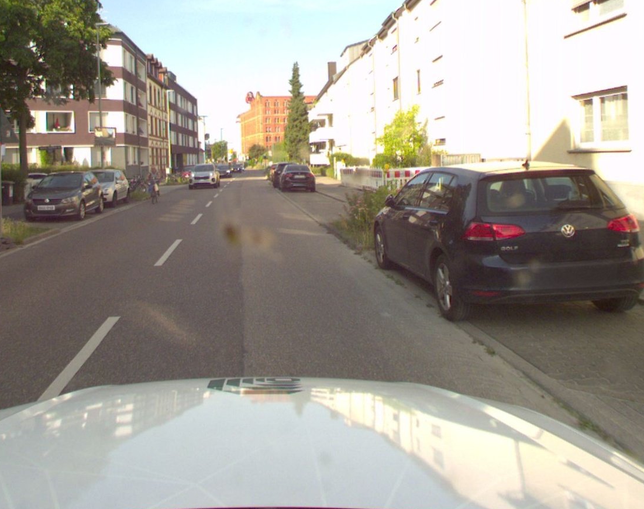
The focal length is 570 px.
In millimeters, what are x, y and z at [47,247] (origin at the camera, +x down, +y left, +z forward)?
(-100, 5497, 10761)

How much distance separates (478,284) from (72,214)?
13.6 meters

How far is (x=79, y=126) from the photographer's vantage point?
44132mm

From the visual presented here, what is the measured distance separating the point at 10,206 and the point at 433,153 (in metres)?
18.3

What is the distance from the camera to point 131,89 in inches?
2001

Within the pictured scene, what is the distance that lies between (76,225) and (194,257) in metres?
7.38

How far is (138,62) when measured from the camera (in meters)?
53.0

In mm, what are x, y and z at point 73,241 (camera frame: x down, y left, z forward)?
(-230, 5303, 11521)

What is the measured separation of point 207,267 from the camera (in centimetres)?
841

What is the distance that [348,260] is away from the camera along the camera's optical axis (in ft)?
29.7

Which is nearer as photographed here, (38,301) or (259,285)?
(38,301)

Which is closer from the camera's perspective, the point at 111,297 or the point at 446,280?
the point at 446,280

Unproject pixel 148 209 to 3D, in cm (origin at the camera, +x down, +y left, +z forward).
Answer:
(-155, 634, 1980)

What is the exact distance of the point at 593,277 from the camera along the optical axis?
5168mm

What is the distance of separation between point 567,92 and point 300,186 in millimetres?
16880

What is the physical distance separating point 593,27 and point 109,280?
11630 millimetres

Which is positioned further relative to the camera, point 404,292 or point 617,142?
point 617,142

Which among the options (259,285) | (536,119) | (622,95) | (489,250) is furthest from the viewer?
(536,119)

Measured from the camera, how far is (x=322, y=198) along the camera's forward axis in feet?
80.5

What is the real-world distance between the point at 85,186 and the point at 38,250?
662cm

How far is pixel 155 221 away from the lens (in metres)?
15.2

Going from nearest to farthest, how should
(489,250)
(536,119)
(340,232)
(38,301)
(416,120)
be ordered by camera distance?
1. (489,250)
2. (38,301)
3. (340,232)
4. (536,119)
5. (416,120)

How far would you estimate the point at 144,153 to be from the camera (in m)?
57.5
